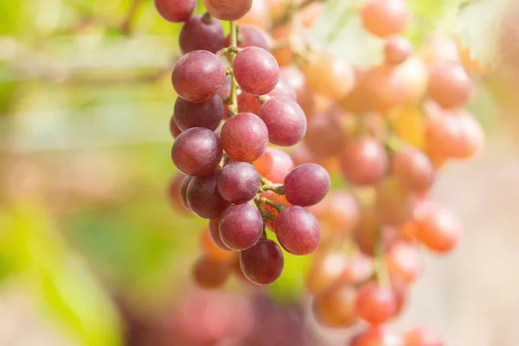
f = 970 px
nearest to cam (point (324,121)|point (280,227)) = point (280,227)
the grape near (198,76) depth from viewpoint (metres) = 0.334
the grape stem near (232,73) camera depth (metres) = 0.348
